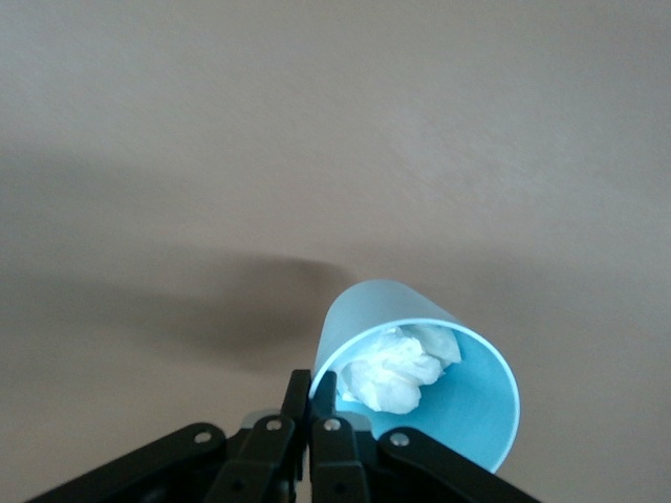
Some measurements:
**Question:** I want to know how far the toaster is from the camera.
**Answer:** There isn't a toaster in this view.

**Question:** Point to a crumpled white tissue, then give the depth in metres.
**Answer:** 397,367, 0.182m

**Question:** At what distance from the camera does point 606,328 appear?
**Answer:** Around 0.306m.

